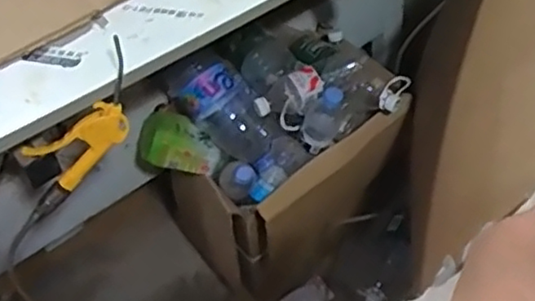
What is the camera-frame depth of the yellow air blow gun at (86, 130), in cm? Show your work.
Opposite edges: (116, 35), (34, 220)
Real size across the view ~ 25.5 cm
Size in the image = sqrt((116 - 34)**2 + (220 - 35)**2) = 202 px
Focal length ~ 630 px
Distance from the camera = focal length * real size / size in the image = 630 * 25.5 / 202 = 79.5 cm
